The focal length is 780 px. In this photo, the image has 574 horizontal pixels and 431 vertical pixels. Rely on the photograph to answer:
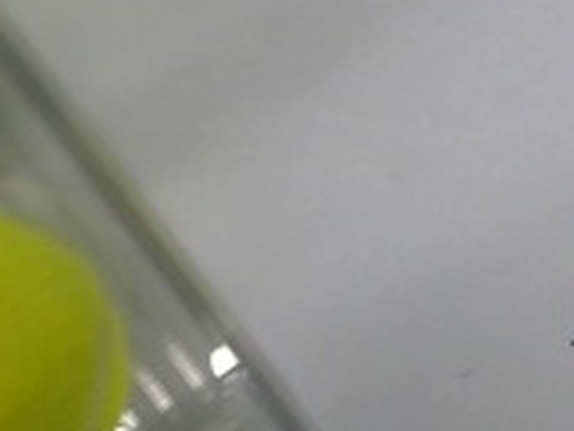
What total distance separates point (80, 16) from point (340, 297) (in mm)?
95

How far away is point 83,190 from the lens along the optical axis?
0.185 meters

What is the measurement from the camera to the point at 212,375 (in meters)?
0.199

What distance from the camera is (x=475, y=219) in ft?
0.678

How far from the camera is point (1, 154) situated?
0.179 m

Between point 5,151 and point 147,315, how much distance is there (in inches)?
2.12

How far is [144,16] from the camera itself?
18.1cm

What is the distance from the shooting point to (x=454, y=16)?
196mm

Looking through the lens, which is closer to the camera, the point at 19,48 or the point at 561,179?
the point at 19,48

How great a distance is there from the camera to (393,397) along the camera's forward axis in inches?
8.28

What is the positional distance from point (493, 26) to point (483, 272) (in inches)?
2.42

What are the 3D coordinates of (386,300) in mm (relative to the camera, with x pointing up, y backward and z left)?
(-22, -205, -25)

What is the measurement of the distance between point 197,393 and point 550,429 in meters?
0.097

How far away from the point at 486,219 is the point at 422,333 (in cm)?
3.4

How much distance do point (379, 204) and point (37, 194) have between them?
0.279 ft

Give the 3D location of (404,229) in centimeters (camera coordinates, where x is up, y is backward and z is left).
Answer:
(-0.4, -20.3, -2.9)

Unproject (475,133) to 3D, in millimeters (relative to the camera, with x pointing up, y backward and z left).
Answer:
(20, -203, -46)

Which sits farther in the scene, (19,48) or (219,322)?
(219,322)

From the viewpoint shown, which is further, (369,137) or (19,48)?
(369,137)

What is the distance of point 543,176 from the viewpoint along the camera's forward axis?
208 mm

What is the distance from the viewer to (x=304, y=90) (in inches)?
7.55
